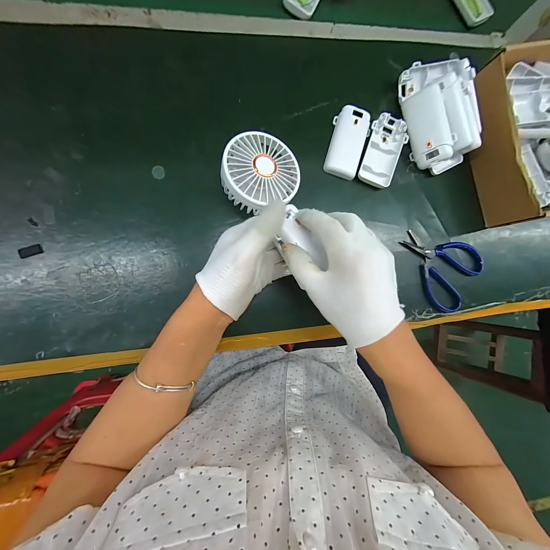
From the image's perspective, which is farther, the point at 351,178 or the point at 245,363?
the point at 245,363

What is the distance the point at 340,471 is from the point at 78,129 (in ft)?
1.52

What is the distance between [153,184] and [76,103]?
133 millimetres

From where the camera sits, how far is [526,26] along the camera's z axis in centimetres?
34.4

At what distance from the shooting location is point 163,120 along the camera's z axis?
0.30 m

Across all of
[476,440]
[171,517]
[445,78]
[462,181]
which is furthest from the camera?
[462,181]

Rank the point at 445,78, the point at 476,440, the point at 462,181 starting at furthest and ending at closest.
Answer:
the point at 462,181 > the point at 445,78 > the point at 476,440

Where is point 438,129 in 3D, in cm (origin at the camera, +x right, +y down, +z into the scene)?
(20.8, -18.5, 30.3)

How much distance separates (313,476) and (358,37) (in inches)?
20.87

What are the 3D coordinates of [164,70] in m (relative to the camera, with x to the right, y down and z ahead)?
(-0.137, -0.253, 0.295)

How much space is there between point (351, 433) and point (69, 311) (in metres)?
0.34

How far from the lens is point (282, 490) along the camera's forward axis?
187 millimetres

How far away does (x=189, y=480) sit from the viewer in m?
0.19

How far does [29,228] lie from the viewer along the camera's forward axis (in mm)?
270

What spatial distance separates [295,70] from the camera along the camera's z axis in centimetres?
32.0

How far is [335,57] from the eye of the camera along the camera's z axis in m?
0.33

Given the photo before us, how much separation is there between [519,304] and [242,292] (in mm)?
409

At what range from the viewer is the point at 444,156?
0.31 metres

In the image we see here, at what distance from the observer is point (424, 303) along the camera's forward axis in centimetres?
33.6

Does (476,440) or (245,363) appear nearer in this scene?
(476,440)

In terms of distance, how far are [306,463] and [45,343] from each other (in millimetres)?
305

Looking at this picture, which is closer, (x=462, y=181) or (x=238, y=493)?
(x=238, y=493)

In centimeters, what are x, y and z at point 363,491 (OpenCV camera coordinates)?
(7.0, 17.0, 18.8)
